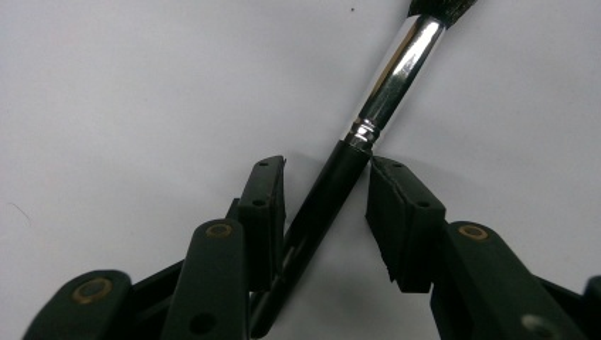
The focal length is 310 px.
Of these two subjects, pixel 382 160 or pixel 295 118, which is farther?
pixel 295 118

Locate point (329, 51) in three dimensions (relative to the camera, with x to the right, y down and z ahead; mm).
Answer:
(11, -42, 110)

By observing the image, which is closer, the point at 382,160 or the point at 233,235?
the point at 233,235

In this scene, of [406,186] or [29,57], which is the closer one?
[406,186]

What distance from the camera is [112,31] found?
4.50 inches

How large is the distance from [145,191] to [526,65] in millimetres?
144

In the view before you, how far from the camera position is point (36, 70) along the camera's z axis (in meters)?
0.116

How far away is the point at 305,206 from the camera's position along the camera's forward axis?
93 mm

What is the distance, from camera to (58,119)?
116 mm

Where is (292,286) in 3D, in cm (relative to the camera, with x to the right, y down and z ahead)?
(-0.2, 4.1, 10.8)

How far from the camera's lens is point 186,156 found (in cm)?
11.4

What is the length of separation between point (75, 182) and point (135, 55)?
0.174 ft

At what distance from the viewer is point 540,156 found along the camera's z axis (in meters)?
0.107

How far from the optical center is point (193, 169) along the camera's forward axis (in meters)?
0.114

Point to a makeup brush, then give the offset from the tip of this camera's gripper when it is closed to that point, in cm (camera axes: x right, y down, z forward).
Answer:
(386,85), offset (1.6, -3.1, -2.2)

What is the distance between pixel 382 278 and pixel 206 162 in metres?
0.077

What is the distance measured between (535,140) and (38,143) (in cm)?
18.2

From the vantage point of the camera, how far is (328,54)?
11.0cm
